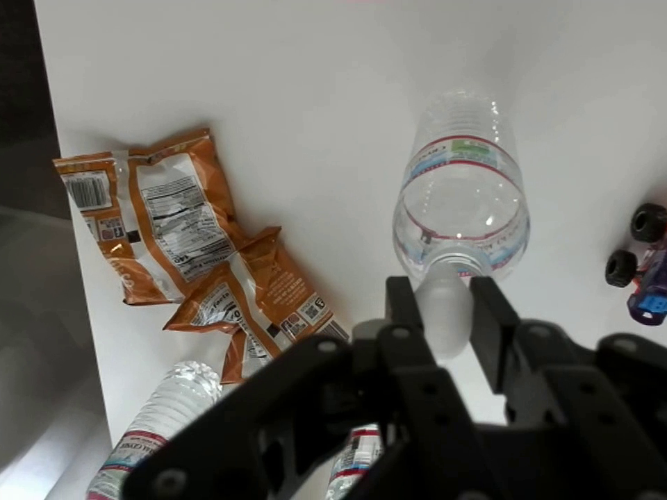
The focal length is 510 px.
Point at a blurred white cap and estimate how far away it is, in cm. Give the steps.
Location: (445, 319)
Edges: (435, 265), (458, 355)
Apparent size = sqrt((458 - 435)^2 + (355 - 265)^2) = 93 px
True size: about 3.1 cm
Depth = focal length * true size / apparent size = 510 * 3.1 / 93 = 17.0 cm
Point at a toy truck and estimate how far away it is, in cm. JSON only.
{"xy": [665, 260], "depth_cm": 34.0}
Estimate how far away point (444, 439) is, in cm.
8.3
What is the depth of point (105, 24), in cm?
37.4
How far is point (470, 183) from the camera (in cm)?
22.3
